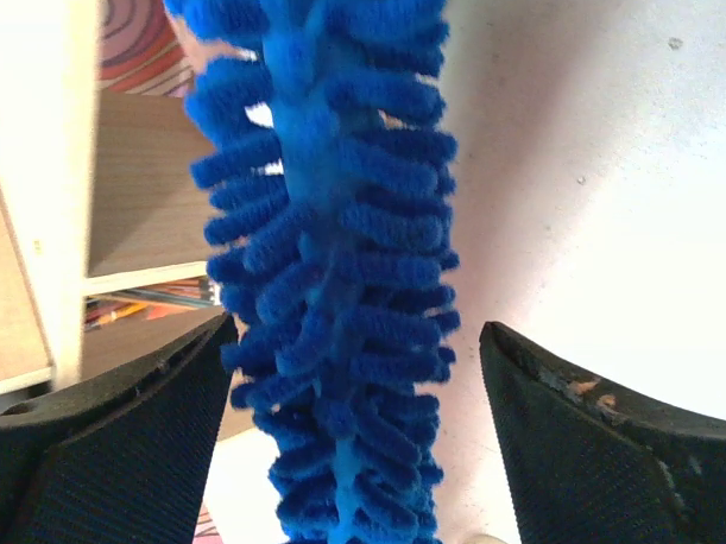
### Can you tell how far the spot at pixel (214,403) is from the camera, in centimeters? Digits only.
12.9

### depth from camera for the spot at pixel (665,24)
In centimeters, please. Digits only.
23.1

### What is the true 3D distance from the spot at pixel (221,488) to the spot at pixel (557,487), in centimeters? Digits only.
79.7

### Give the depth of the spot at pixel (82,466) relative to the camera. In centimeters, please. Digits only.
7.0

